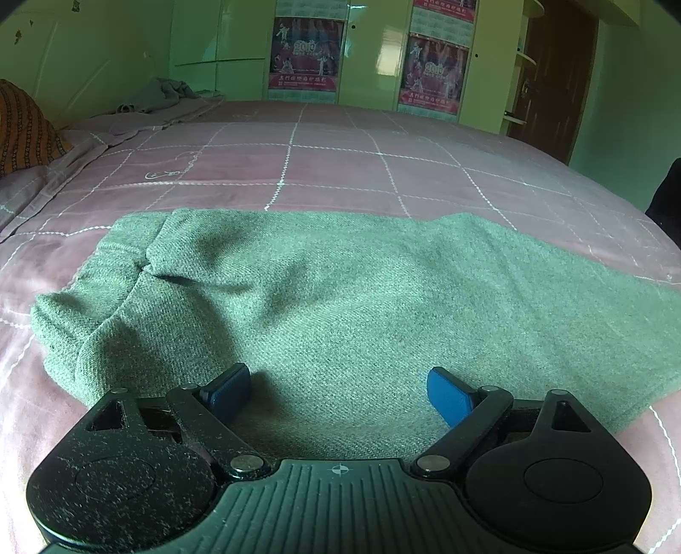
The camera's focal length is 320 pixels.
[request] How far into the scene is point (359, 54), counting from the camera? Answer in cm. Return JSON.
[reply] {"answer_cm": 139.1}
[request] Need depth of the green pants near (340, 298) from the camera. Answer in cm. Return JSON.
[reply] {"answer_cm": 19.2}
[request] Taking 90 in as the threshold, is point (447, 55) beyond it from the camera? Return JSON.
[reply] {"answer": false}
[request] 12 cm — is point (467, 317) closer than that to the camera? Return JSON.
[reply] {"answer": false}
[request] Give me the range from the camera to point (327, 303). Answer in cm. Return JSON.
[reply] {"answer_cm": 18.8}
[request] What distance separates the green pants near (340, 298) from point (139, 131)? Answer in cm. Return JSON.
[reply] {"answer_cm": 70.2}
